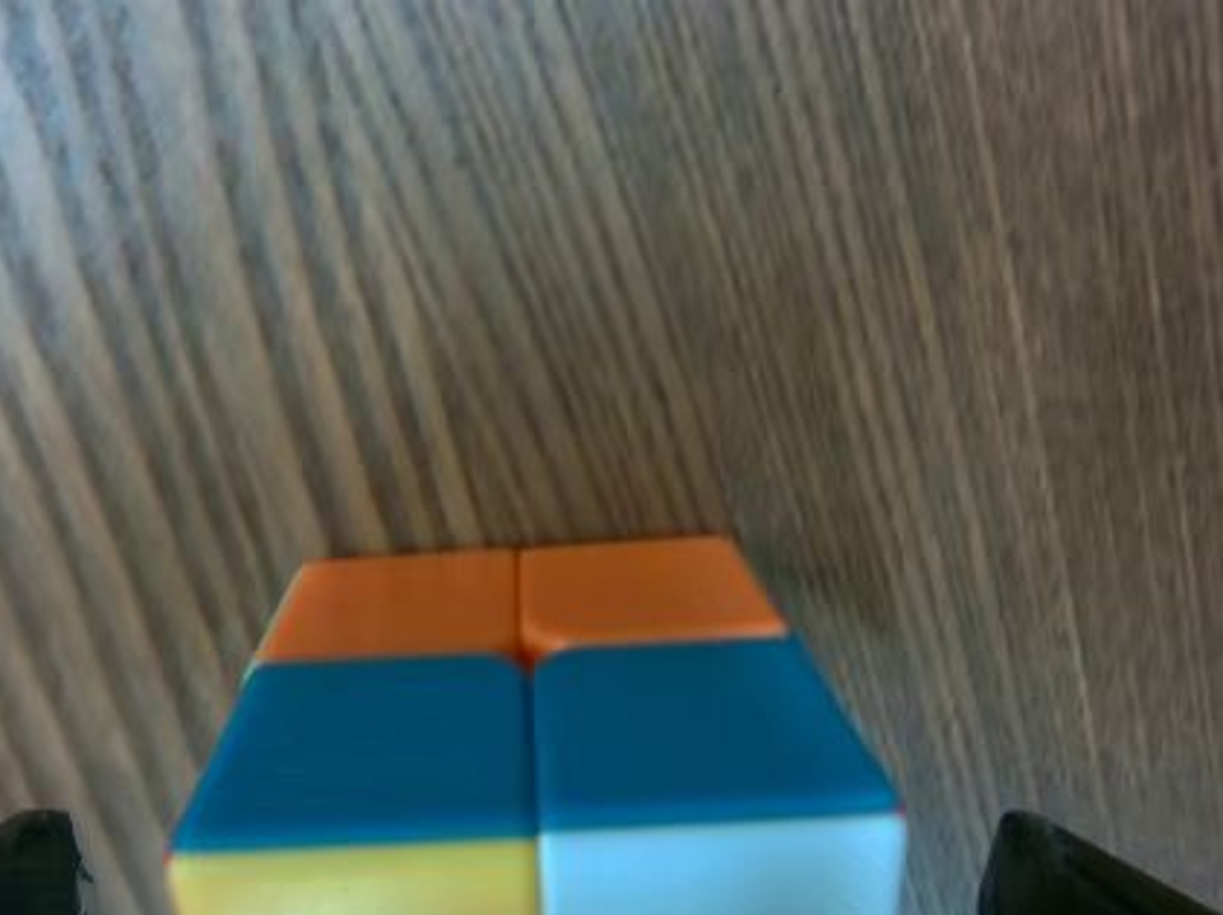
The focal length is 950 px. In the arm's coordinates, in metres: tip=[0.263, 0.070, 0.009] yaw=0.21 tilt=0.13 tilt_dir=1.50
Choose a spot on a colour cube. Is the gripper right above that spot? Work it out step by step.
Colour cube: at (538, 838)
Going straight down, the gripper lands at: (521, 741)
Error right in the picture: about 0.000 m
Error up in the picture: about 0.023 m, ignoring height (the point only appears below the landing spot because of the viewpoint)
Picture right, in the arm's axes = (cos(yaw), sin(yaw)) = (cos(0.21), sin(0.21)) = (0.978, 0.208)
Picture up, in the arm's axes = (-sin(yaw), cos(yaw)) = (-0.208, 0.978)
Move = error right * picture right + error up * picture up = 0.000 * (0.978, 0.208) + 0.023 * (-0.208, 0.978) = (-0.005, 0.022) m
Goal = tip + move = (0.263, 0.070) + (-0.005, 0.022) = (0.258, 0.092) m
Distance to move = sqrt((-0.005)^2 + 0.022^2) = 0.023 m
Lined up (within 0.02 m)? 0.023 >= 0.02, so no
